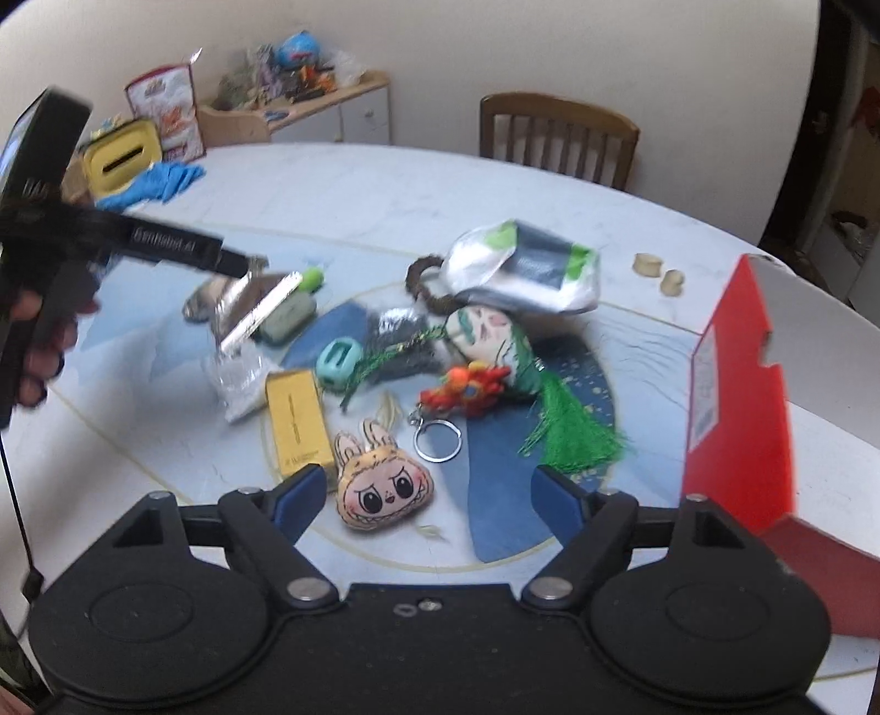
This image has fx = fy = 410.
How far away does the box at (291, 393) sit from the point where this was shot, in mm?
About 239 millimeters

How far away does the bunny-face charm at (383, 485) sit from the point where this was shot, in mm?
About 206 millimeters

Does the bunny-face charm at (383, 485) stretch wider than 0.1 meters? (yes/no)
No

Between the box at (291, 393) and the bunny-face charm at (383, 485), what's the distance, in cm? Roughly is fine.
About 8 centimeters

